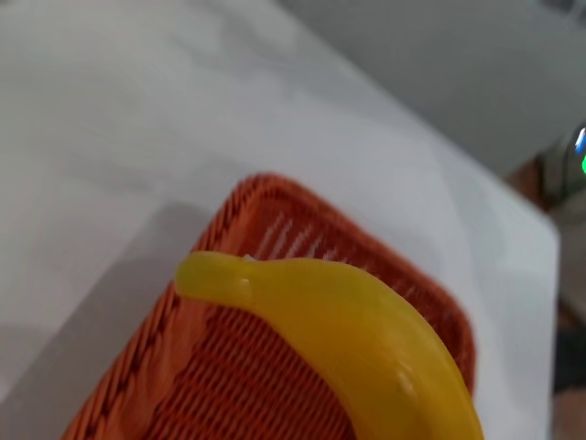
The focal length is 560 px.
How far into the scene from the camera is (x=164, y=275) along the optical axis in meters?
0.41

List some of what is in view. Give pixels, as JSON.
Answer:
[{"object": "basket", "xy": [230, 368]}, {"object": "banana", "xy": [357, 331]}]
